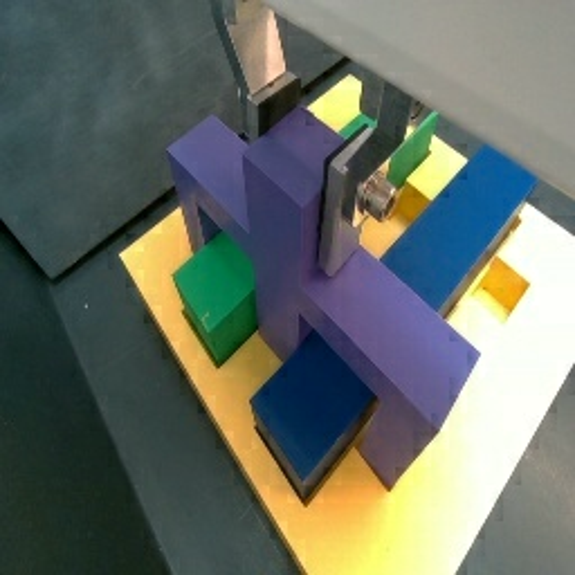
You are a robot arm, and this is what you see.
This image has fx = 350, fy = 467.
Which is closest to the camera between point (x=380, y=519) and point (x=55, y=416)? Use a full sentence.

Of the two, point (x=380, y=519) and point (x=55, y=416), the one nearest the camera is point (x=380, y=519).

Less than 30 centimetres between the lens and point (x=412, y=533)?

Yes.

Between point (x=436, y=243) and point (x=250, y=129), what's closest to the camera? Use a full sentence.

Measured from the camera, the closer of point (x=436, y=243) and point (x=250, y=129) is point (x=250, y=129).

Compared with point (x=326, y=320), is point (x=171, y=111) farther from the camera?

Yes.

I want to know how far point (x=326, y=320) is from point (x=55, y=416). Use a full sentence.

The vector from point (x=326, y=320) to point (x=55, y=416) has a length of 17.3 centimetres.

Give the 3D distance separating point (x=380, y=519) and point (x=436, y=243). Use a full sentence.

Point (x=436, y=243) lies at a distance from point (x=380, y=519) of about 11.3 centimetres.

